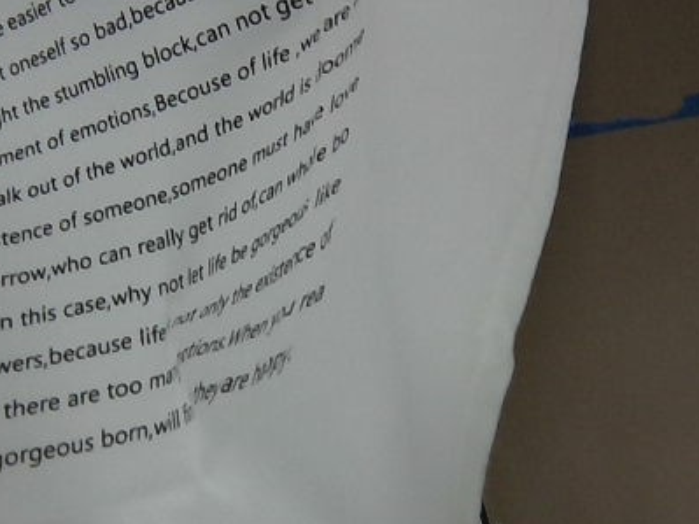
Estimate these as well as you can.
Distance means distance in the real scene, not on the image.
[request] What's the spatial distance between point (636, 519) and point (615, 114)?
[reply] around 181 mm
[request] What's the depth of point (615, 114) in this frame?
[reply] around 335 mm
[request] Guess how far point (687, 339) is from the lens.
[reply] around 338 mm
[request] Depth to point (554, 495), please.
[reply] around 377 mm
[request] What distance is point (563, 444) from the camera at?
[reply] around 368 mm
